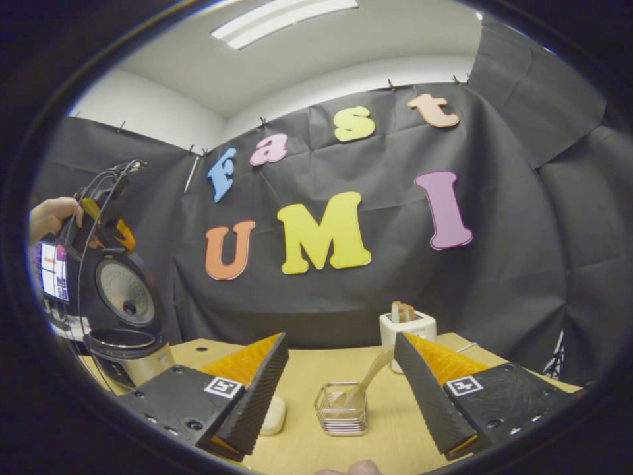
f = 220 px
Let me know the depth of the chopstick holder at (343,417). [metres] 0.221
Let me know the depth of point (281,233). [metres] 0.906
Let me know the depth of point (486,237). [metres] 0.564
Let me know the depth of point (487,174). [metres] 0.584
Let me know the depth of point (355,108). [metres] 0.941
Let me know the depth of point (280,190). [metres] 0.969
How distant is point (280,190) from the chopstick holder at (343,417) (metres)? 0.954
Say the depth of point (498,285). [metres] 0.518
